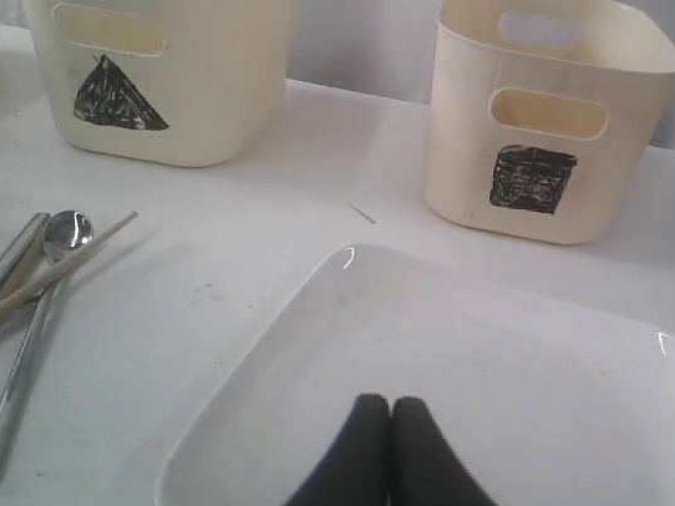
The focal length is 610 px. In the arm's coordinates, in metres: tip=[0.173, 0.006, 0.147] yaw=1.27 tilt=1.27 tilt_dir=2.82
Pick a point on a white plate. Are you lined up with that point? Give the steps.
White plate: at (492, 375)
Going straight down, the gripper lands: below the image
Error right in the image ≈ 0.077 m
Error up in the image ≈ 0.179 m
Image right, in the arm's axes = (cos(yaw), sin(yaw)) = (cos(1.27), sin(1.27)) = (0.296, 0.955)
Image up, in the arm's axes = (-sin(yaw), cos(yaw)) = (-0.955, 0.296)
Move = error right · image right + error up · image up = 0.077 · (0.296, 0.955) + 0.179 · (-0.955, 0.296) = (-0.148, 0.127) m
New position = tip + move = (0.173, 0.006) + (-0.148, 0.127) = (0.025, 0.133) m
Distance to move = √((-0.148)² + 0.127²) = 0.195 m
Lined up (within 0.02 m)? 0.195 ≥ 0.02, so no
